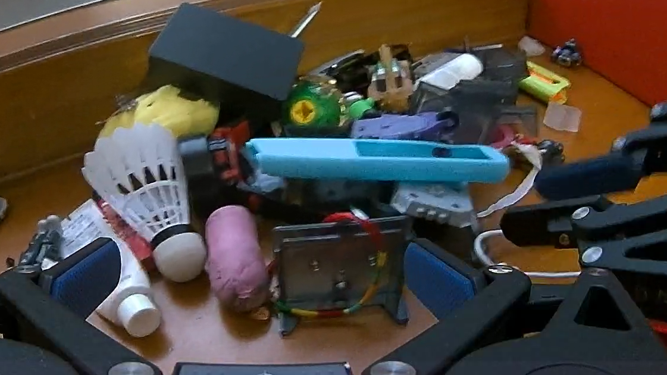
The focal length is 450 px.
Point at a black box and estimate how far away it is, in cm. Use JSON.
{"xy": [225, 55], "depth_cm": 28.7}
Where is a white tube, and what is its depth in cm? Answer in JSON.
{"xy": [130, 294], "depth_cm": 19.9}
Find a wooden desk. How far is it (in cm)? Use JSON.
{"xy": [213, 330], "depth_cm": 20.2}
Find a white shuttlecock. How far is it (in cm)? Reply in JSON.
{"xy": [148, 187], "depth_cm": 23.7}
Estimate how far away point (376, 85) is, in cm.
32.6
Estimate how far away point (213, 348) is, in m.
0.193
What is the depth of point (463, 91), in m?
0.287
